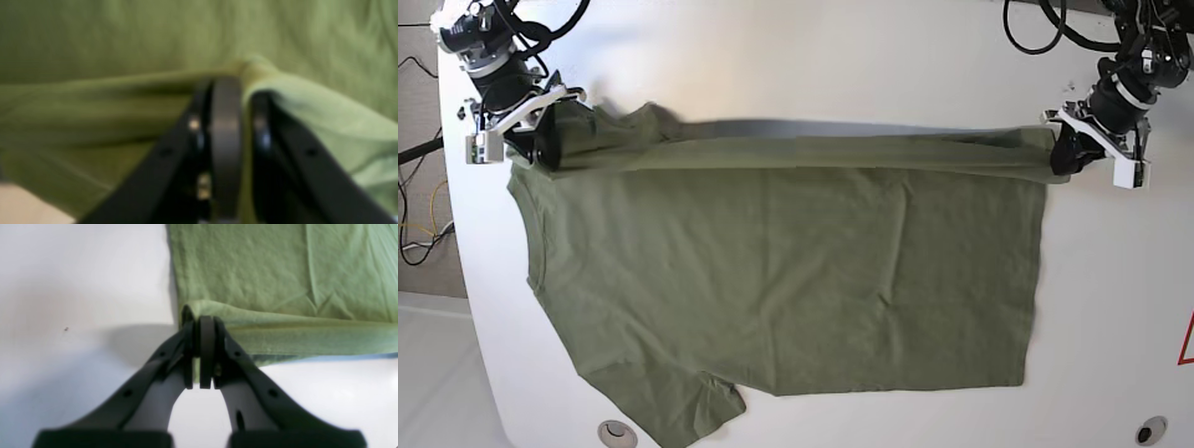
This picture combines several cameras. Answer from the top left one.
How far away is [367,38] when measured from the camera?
0.716 ft

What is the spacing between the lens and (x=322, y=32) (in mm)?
228

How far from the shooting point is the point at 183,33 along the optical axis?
0.842 ft

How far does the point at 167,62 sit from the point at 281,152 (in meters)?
0.18

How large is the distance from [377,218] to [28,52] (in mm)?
283

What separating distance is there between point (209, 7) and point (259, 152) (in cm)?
19.0

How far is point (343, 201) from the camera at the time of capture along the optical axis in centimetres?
6.4

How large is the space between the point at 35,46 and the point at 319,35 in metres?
0.21

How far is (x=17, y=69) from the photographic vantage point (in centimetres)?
27.8

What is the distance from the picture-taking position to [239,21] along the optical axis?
0.25m

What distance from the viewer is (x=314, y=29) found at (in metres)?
0.23

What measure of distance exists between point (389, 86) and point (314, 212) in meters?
0.17

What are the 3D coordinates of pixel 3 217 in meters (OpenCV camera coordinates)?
(-0.130, 0.071, 0.243)

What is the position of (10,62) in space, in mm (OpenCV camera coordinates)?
(-144, -38, 282)

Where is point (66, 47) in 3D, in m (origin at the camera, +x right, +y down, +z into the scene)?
(-0.099, -0.049, 0.274)

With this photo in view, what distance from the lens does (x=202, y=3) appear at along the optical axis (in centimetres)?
26.2

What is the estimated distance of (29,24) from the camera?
29.0 centimetres

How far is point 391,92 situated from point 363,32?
0.05m
